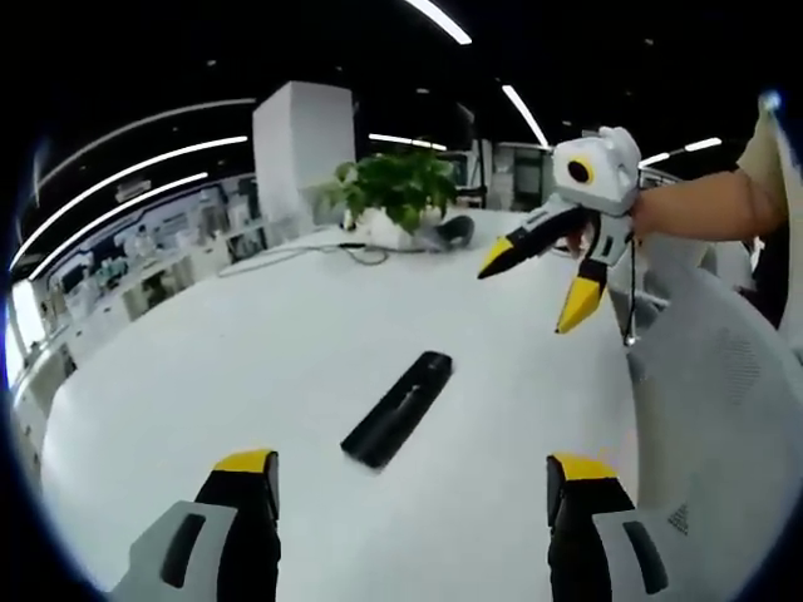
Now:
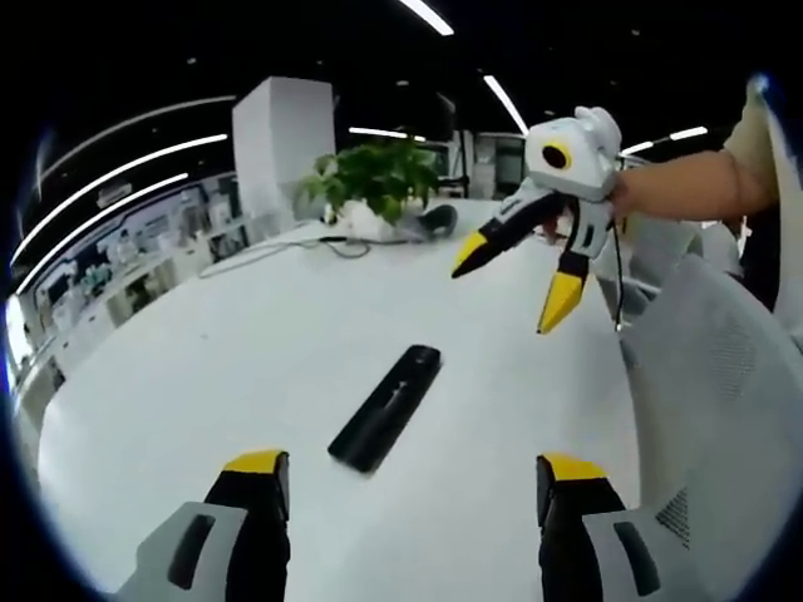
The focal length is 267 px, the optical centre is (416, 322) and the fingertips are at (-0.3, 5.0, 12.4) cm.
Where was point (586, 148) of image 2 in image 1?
[608, 165]
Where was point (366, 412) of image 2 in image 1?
[379, 413]
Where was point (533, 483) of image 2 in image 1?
[544, 483]
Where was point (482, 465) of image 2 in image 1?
[491, 466]
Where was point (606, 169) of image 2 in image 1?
[626, 185]
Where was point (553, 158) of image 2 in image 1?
[577, 173]
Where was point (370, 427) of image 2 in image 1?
[383, 426]
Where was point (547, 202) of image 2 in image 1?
[572, 215]
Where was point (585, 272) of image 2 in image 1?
[603, 278]
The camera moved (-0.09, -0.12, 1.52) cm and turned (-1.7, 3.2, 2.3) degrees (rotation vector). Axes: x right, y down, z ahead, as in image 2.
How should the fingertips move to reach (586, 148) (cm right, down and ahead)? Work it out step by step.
Match in image 1: (608, 165)
Lens distortion: too large to triangulate
Depth by eye ≈ 14.4 cm
Right of the camera ≈ 13.4 cm
Down from the camera ≈ -13.7 cm
From the fingertips = (right, down, depth) - fingertips = (13.4, -13.7, 14.4) - (-0.3, 5.0, 12.4) = (13.7, -18.7, 2.0) cm
If I closed now, would that point be between the fingertips? no
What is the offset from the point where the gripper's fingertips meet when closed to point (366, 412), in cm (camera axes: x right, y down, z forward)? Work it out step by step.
Match in image 1: (379, 413)
Lens distortion: small
Corrected for the turn = (379, 413) rotated by (1.7, -3.2, -2.3) degrees = (368, 407)
Shift in y = 407 - 412 = -5 px, too small to triangulate
Depth by eye ≈ 21.5 cm
Right of the camera ≈ -4.2 cm
Down from the camera ≈ 7.7 cm
From the fingertips = (right, down, depth) - fingertips = (-4.2, 7.7, 21.5) - (-0.3, 5.0, 12.4) = (-3.9, 2.7, 9.1) cm
If I closed now, would that point be between the fingertips? no
